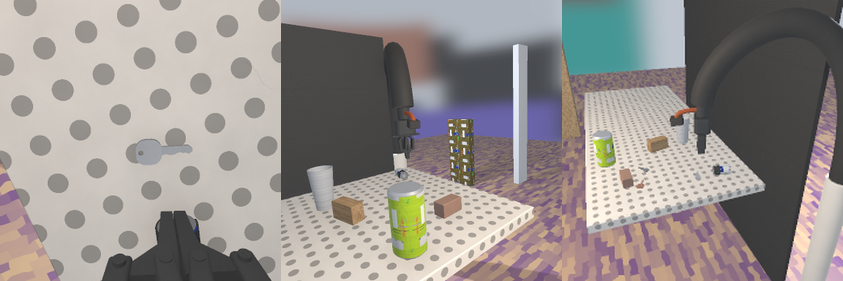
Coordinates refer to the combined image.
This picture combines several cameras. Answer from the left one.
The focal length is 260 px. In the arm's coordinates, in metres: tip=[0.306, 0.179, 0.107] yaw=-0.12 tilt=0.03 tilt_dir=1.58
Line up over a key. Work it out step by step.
Key: pixel (157, 151)
Where the gripper would land: (162, 163)
Gap right in the picture ≈ -0.004 m
Gap up in the picture ≈ 0.011 m
Picture right, in the arm's axes = (cos(yaw), sin(yaw)) = (cos(-0.12), sin(-0.12)) = (0.993, -0.120)
Picture up, in the arm's axes = (-sin(yaw), cos(yaw)) = (0.120, 0.993)
Move = gap right × picture right + gap up × picture up = -0.004 × (0.993, -0.120) + 0.011 × (0.120, 0.993) = (-0.003, 0.011) m
New position = tip + move = (0.306, 0.179) + (-0.003, 0.011) = (0.303, 0.190) m
Length of the move = √((-0.003)² + 0.011²) = 0.011 m
Lined up before the move (within 0.02 m)? 0.011 < 0.02, so yes
